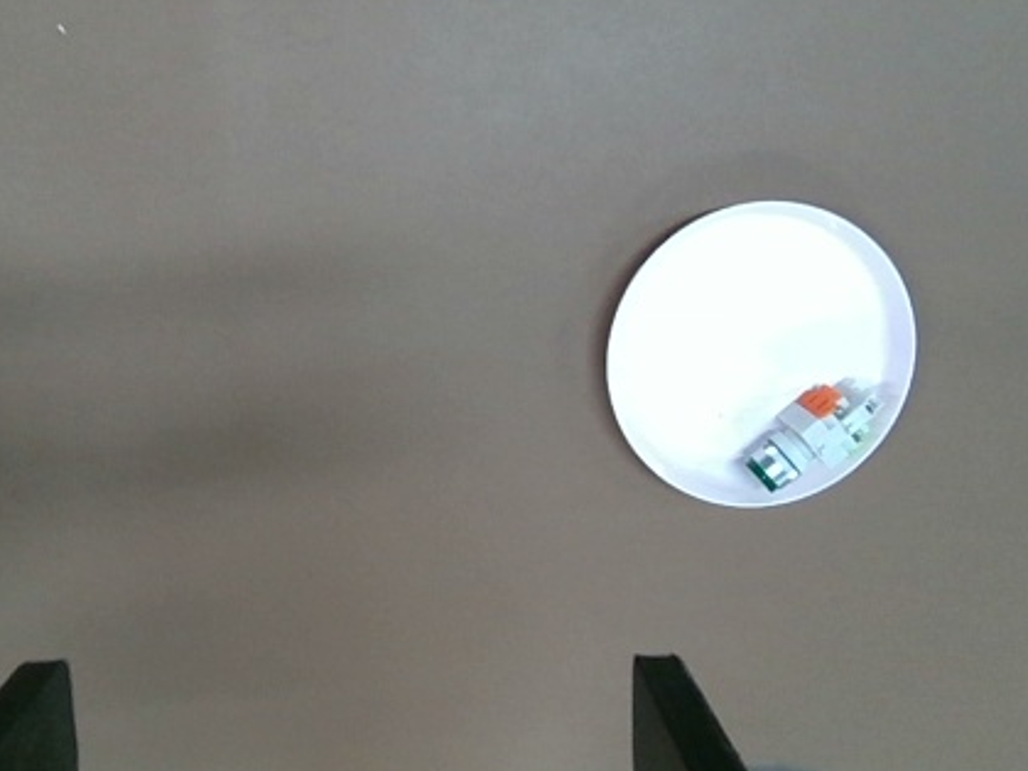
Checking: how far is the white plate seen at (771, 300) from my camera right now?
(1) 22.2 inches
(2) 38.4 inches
1
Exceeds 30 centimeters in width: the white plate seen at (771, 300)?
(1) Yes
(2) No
2
